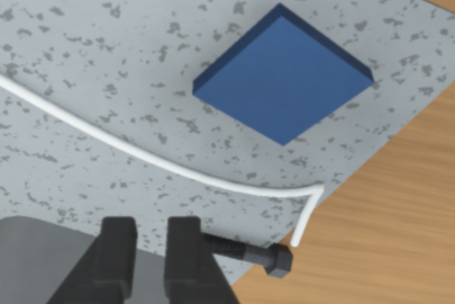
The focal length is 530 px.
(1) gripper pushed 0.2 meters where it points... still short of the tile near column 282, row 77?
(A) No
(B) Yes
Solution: (A)
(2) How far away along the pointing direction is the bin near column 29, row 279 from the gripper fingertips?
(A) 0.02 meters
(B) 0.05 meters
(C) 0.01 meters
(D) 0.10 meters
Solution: (B)
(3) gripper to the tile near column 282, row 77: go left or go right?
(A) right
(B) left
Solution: (A)
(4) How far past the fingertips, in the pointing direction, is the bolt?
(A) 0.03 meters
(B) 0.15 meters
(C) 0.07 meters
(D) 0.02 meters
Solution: (C)
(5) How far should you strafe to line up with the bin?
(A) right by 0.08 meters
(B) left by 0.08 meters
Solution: (B)
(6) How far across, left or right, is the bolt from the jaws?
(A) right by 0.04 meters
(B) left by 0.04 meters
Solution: (A)
